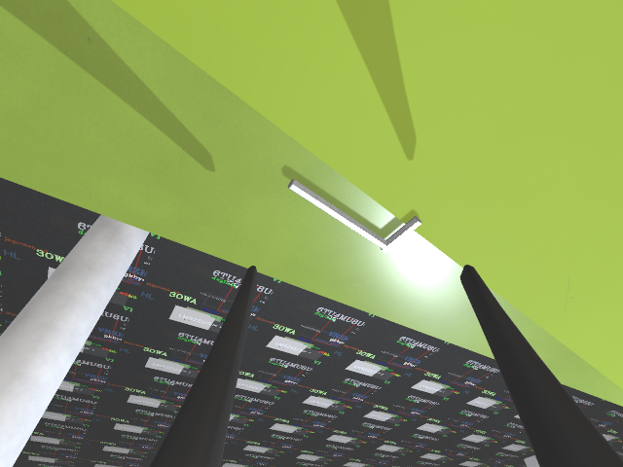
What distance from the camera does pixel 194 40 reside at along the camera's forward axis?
8.1 centimetres

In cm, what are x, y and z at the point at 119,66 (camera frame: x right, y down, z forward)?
(-5.2, -4.5, 8.6)

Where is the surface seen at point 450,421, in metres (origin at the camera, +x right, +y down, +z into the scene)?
(0.817, 1.109, 1.870)

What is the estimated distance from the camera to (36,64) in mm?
85

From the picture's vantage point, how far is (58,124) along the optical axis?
0.095 metres

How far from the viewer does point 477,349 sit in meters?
0.182

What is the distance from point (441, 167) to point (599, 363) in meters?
0.187

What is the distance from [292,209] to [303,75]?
0.151ft

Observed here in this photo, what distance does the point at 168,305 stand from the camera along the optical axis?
1.130m

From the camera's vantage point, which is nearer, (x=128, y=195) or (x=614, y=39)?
(x=614, y=39)

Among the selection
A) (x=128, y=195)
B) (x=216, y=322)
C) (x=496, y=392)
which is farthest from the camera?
(x=496, y=392)

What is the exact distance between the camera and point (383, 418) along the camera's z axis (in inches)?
71.56

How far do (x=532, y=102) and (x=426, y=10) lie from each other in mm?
43

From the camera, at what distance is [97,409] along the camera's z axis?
1644 mm

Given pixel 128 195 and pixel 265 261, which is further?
pixel 265 261

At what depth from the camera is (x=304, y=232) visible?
124 mm

